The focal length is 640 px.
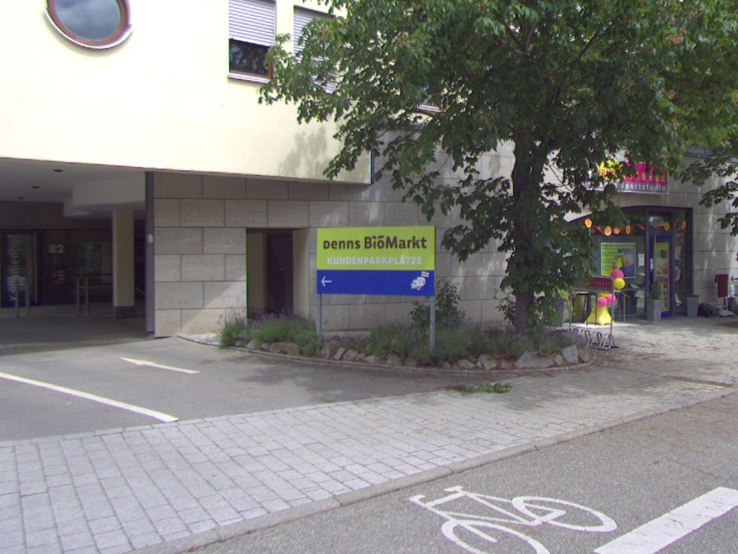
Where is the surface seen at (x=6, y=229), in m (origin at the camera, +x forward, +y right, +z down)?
(20.16, -10.69, -1.38)

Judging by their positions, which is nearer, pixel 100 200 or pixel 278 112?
pixel 278 112

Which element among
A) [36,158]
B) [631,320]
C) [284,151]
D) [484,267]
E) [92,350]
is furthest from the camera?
[631,320]

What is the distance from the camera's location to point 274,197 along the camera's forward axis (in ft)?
41.5

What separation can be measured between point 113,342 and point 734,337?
472 inches

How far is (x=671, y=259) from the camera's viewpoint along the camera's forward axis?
16269 millimetres

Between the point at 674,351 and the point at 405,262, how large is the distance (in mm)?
5141

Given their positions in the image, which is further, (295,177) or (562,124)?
(295,177)

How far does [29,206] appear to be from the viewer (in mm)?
20313

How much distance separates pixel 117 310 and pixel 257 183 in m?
5.96

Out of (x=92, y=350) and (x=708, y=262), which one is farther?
(x=708, y=262)

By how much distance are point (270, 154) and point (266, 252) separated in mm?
4625

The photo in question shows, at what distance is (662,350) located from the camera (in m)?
10.8

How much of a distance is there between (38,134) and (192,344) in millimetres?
3974

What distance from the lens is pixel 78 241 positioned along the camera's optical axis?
77.2 ft

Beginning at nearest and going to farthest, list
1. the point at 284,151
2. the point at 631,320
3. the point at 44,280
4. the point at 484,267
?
the point at 284,151 → the point at 484,267 → the point at 631,320 → the point at 44,280

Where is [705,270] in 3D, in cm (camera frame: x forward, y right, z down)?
(1676, 930, -15)

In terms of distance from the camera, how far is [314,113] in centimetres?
1027

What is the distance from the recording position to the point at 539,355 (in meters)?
9.26

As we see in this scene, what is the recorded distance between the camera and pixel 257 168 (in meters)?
11.8

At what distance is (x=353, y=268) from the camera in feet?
32.6

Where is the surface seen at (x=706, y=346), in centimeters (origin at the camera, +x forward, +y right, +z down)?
(1126, 626, 125)

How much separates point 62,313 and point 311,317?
10.1 m
